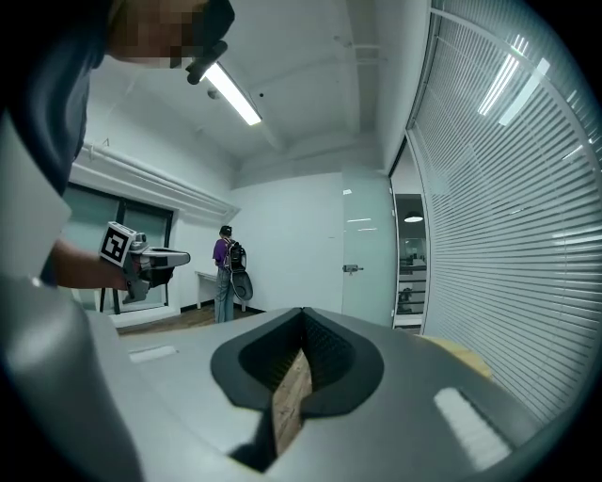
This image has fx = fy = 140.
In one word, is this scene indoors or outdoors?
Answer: Indoors
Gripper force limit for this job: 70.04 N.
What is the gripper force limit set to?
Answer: 70.04 N
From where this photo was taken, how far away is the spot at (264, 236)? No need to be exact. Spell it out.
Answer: two hundred fifty-one centimetres
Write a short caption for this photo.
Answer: Fisheye view past a gripper's dark jaws into a white room, with one person holding a device nearby and another standing at the back.
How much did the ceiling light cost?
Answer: Can't tell from the photo.
